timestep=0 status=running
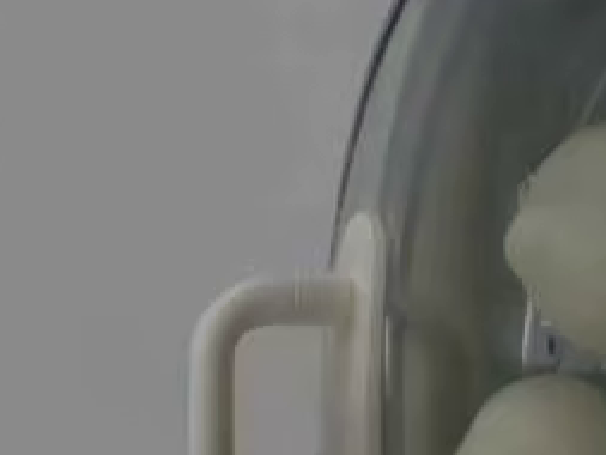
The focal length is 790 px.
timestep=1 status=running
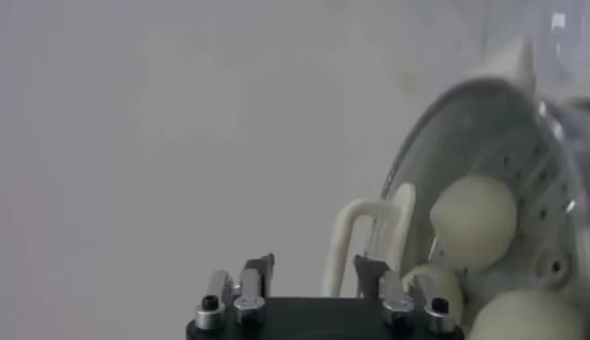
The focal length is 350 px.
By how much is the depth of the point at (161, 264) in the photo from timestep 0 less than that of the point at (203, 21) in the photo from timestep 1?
11 cm
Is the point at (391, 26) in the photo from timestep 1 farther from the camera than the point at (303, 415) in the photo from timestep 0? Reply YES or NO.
YES
